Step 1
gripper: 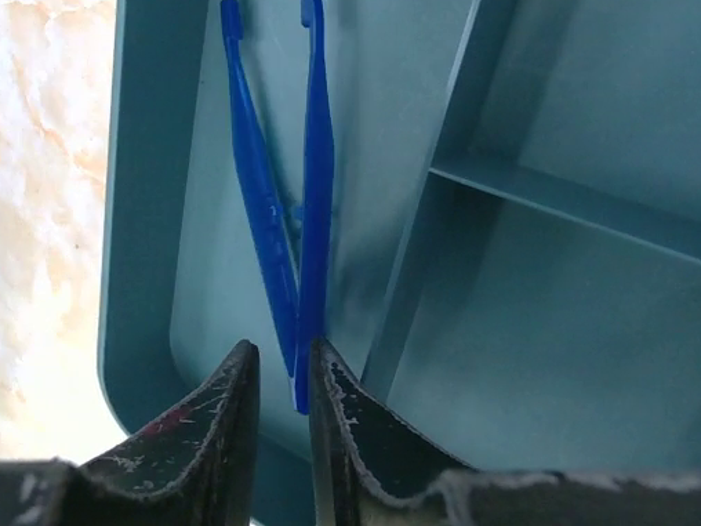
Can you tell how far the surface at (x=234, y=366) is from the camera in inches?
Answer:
4.6 inches
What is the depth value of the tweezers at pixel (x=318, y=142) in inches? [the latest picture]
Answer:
5.5 inches
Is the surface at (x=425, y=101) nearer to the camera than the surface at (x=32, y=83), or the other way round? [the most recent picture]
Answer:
the surface at (x=425, y=101)
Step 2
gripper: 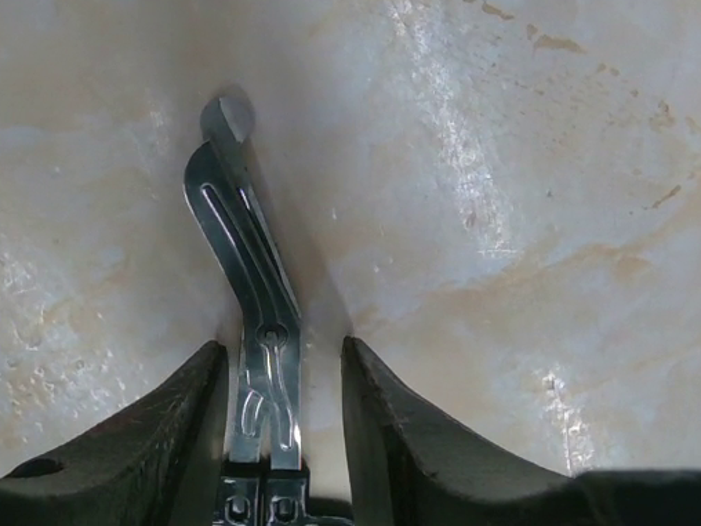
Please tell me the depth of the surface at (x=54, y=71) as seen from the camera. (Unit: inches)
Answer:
4.6 inches
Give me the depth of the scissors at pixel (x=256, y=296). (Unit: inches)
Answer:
5.5 inches
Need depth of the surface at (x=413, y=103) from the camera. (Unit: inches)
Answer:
5.1 inches
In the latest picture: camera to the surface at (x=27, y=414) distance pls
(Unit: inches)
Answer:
5.9 inches
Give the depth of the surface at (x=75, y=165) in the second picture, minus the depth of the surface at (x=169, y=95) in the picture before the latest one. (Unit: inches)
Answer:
-1.0 inches
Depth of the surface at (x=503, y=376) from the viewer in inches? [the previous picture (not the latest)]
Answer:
5.7 inches
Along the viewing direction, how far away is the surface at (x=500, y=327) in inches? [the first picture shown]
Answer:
5.6 inches
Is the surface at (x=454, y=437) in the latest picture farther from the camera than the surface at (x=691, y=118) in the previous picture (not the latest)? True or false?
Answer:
false
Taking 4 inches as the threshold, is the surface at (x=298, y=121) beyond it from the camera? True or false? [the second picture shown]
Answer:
true
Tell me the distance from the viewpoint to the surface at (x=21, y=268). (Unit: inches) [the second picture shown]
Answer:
5.3 inches
